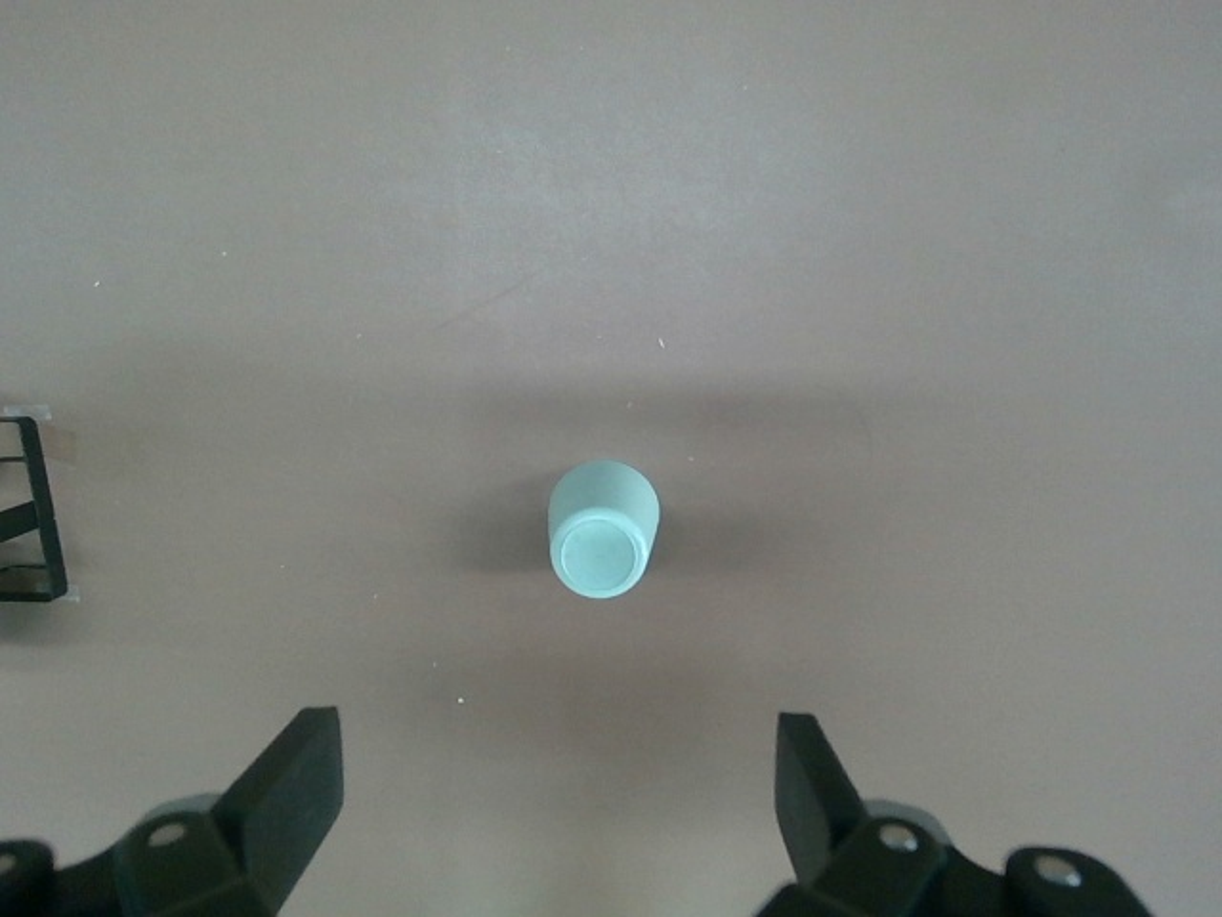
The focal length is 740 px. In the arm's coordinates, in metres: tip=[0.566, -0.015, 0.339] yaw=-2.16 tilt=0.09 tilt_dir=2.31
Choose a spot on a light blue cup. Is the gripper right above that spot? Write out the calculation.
Light blue cup: at (604, 511)
Where the gripper would land: (606, 446)
Offset right in the picture ~ 0.001 m
Offset up in the picture ~ -0.022 m
Picture right, in the arm's axes = (cos(yaw), sin(yaw)) = (cos(-2.16), sin(-2.16)) = (-0.556, -0.831)
Picture up, in the arm's axes = (-sin(yaw), cos(yaw)) = (0.831, -0.556)
Move = offset right * picture right + offset up * picture up = 0.001 * (-0.556, -0.831) + (-0.022) * (0.831, -0.556) = (-0.019, 0.011) m
Target = tip + move = (0.566, -0.015) + (-0.019, 0.011) = (0.547, -0.004) m
Length of the move = sqrt((-0.019)**2 + 0.011**2) = 0.022 m
Lined up (within 0.02 m)? 0.022 >= 0.02, so no
